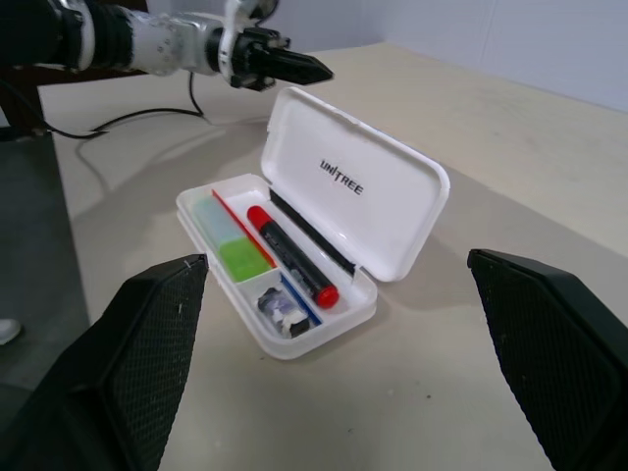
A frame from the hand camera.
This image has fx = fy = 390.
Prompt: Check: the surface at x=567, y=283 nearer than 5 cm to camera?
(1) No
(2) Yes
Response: (1)

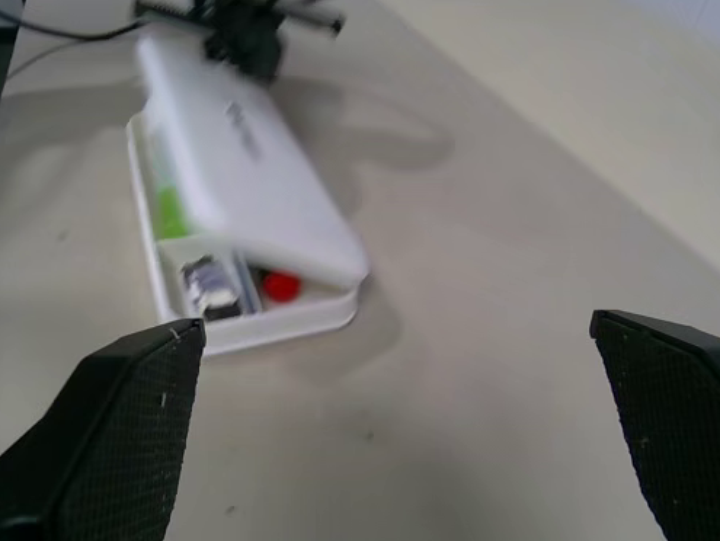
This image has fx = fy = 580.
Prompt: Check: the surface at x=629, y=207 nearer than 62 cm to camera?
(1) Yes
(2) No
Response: (1)

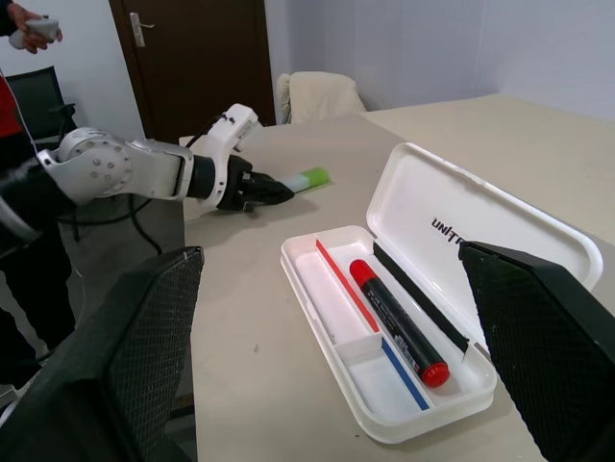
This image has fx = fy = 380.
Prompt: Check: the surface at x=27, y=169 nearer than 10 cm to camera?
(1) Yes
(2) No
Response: (2)

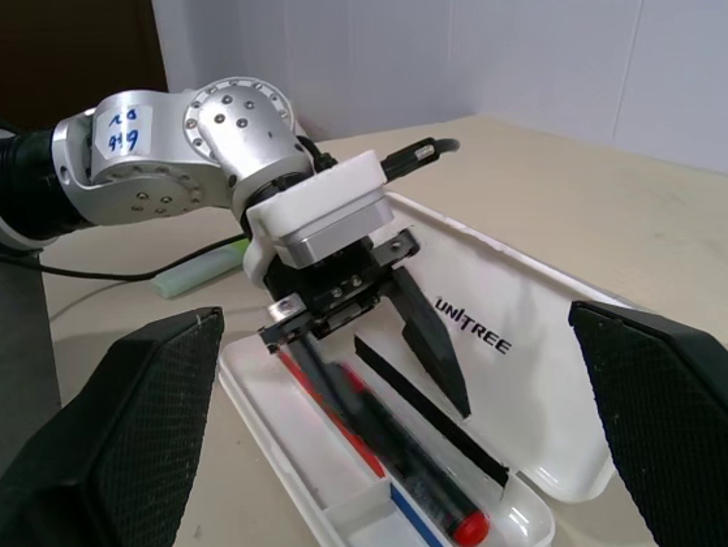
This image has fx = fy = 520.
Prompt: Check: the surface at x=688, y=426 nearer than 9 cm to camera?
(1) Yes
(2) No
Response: (1)

